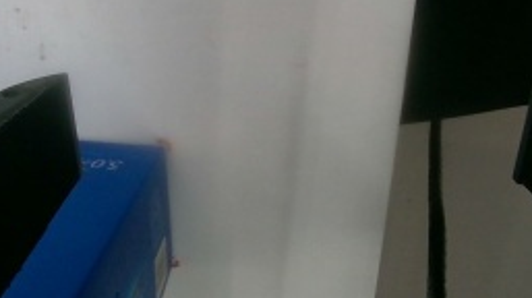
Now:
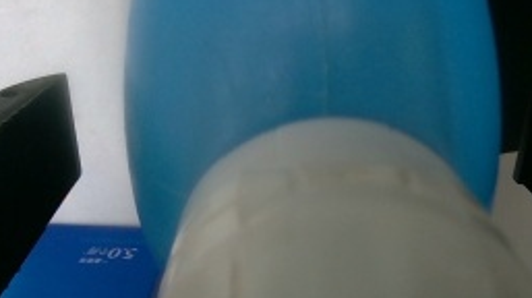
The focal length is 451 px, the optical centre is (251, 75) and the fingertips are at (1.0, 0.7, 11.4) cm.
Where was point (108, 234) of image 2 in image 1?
[94, 149]
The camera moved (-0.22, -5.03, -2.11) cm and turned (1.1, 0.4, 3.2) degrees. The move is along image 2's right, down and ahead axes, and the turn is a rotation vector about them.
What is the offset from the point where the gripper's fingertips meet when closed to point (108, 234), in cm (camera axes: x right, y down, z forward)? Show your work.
Same point in image 1: (94, 149)
Lens distortion: small
With the camera's turn undone = (94, 149) rotated by (-1.1, -0.4, -3.2) degrees = (95, 167)
Disparity in y = 167 - 234 = -67 px
Pixels from centre = 167 - 75 = 92 px
Depth = (focal length × move down - pixels from centre × move ahead) / disparity = (451 × (-5.03) - 92 × (-2.11)) / (-67) = (-2268.53 - (-194.12)) / (-67) = -2074.41 / (-67) = 31.0 cm
Right of the camera ≈ -9.8 cm
Down from the camera ≈ 11.1 cm
From the fingertips = (right, down, depth) - fingertips = (-9.8, 11.1, 31.0) - (1.0, 0.7, 11.4) = (-10.8, 10.4, 19.6) cm
If I closed now, would that point be between the fingertips? no
